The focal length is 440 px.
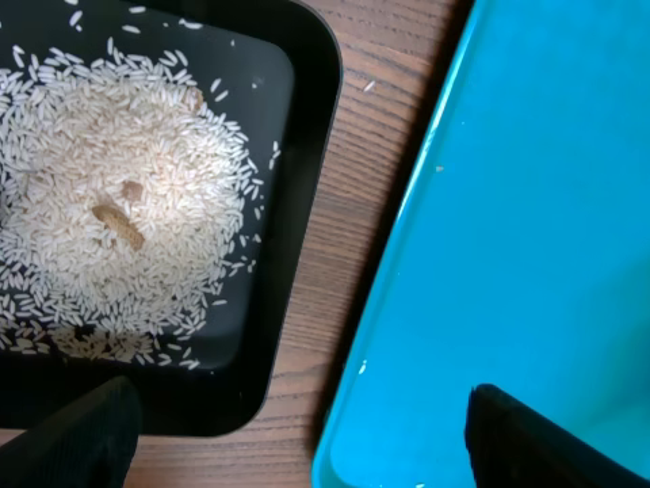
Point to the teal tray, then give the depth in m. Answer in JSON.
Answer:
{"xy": [547, 204], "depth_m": 0.257}

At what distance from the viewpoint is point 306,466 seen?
27.7 centimetres

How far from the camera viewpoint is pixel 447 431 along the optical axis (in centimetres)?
28.9

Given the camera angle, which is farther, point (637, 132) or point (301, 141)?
point (637, 132)

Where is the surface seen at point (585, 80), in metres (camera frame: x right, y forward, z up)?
(0.139, 0.241, 0.087)

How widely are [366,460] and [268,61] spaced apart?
0.240 meters

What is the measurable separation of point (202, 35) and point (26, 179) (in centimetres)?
9.7

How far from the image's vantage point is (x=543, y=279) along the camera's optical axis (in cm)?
27.2

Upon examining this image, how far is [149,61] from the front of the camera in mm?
182

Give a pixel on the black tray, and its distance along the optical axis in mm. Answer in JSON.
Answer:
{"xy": [275, 82], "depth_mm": 198}

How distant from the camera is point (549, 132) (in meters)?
0.244

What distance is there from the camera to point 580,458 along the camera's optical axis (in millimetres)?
64

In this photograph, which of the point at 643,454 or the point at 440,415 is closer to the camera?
the point at 440,415

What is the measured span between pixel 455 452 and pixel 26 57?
12.74 inches

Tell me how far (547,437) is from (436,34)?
19.6 cm

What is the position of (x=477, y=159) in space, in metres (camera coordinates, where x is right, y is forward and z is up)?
(0.081, 0.238, 0.045)

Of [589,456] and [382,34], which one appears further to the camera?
[382,34]

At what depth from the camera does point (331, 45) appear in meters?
0.163

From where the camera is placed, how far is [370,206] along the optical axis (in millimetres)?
232
